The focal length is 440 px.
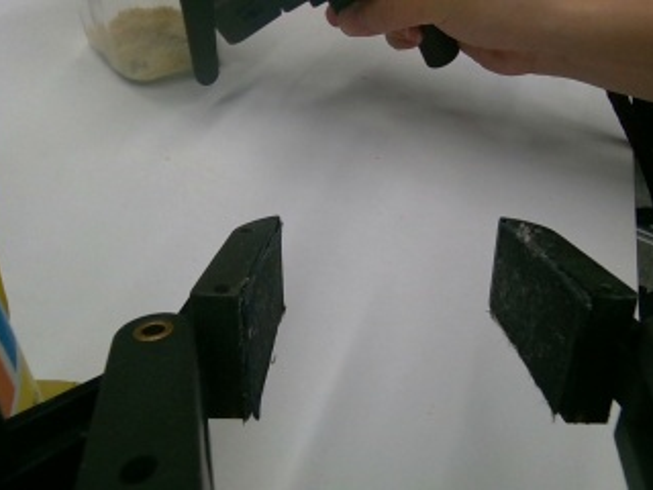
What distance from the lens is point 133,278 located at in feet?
0.67

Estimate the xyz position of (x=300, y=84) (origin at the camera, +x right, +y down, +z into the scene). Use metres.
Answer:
(-0.018, -0.112, 0.309)

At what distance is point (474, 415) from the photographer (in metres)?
0.19

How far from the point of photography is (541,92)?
0.34 meters

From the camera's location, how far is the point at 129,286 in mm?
202

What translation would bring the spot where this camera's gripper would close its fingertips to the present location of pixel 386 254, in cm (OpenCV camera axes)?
(1.7, -0.2, 12.1)

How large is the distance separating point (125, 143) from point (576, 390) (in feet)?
0.82

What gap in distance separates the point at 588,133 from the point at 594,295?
309 millimetres

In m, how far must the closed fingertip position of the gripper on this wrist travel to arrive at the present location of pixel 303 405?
0.09

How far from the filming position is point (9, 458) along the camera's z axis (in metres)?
0.06

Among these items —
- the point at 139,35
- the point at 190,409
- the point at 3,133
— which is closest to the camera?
the point at 190,409

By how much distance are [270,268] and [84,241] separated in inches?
6.19

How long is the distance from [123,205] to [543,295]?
207mm

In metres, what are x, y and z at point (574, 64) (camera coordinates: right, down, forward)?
(0.142, -0.103, 0.245)

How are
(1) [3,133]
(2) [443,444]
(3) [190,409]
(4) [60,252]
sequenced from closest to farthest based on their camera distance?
(3) [190,409] → (2) [443,444] → (4) [60,252] → (1) [3,133]

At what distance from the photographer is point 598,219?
10.66 inches

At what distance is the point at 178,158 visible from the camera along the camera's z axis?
0.827ft

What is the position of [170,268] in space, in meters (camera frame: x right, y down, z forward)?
(-0.073, 0.011, 0.210)

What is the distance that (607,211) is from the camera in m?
0.28

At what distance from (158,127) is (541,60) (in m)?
0.23

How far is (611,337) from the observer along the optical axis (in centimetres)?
7.2

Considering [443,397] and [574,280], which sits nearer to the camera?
[574,280]

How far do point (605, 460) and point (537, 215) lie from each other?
0.14m

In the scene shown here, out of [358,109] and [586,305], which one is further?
[358,109]

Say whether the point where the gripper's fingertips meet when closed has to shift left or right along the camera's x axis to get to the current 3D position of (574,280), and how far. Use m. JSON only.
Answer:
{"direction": "right", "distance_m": 0.029}

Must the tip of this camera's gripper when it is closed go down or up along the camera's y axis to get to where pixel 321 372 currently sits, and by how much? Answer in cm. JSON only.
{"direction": "down", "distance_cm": 4.8}

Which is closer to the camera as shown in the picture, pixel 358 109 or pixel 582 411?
pixel 582 411
